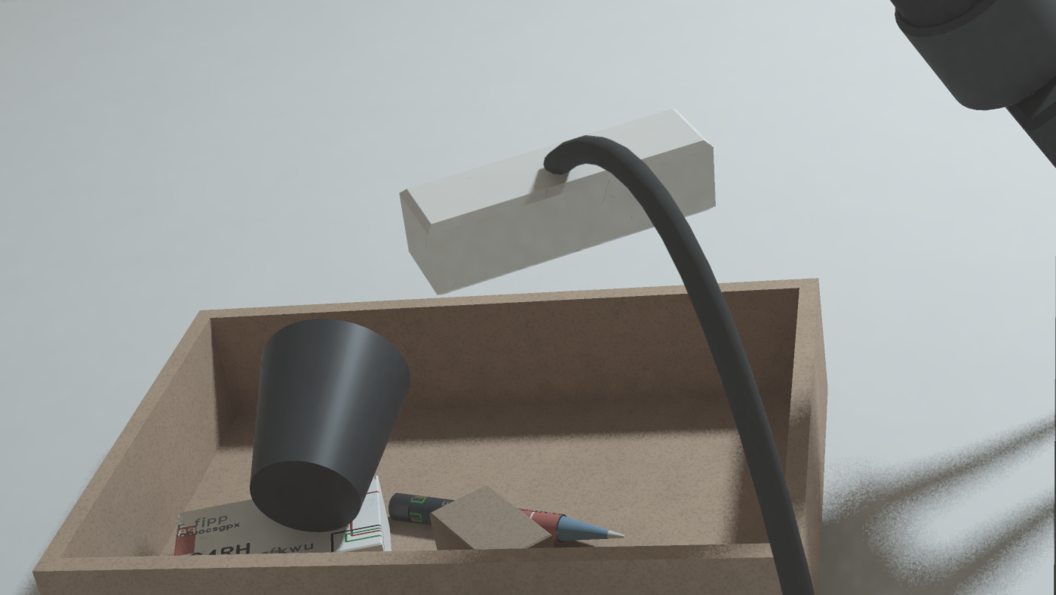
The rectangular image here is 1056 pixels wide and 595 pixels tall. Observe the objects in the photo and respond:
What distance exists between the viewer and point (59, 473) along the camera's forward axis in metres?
1.123

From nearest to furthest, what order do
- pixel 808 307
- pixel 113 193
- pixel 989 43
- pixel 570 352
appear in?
1. pixel 989 43
2. pixel 808 307
3. pixel 570 352
4. pixel 113 193

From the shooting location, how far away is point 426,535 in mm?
1001

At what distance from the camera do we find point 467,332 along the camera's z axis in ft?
3.561

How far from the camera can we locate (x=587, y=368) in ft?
3.555

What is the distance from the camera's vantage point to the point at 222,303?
129.2 centimetres

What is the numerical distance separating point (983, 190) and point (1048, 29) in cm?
41.6

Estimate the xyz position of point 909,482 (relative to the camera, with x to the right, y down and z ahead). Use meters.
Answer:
(0.207, 0.100, 0.981)

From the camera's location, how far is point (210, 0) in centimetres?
191.6

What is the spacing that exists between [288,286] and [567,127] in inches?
11.74

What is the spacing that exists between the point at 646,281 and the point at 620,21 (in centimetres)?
50.9

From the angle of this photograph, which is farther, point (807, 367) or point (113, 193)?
point (113, 193)

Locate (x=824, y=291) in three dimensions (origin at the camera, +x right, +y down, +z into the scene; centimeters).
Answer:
(19.2, -0.4, 117.7)

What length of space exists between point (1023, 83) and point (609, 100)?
2.197 ft

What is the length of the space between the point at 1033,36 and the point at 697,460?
309 millimetres

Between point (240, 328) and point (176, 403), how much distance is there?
0.250 feet

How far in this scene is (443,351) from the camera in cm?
109.5

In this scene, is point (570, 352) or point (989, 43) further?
point (570, 352)

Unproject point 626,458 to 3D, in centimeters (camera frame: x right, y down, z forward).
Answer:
(5.6, 9.2, 103.7)

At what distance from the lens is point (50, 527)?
107.1 centimetres

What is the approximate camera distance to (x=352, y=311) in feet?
3.581

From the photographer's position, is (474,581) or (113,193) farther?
(113,193)

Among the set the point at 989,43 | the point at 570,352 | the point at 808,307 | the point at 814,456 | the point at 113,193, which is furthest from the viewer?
the point at 113,193
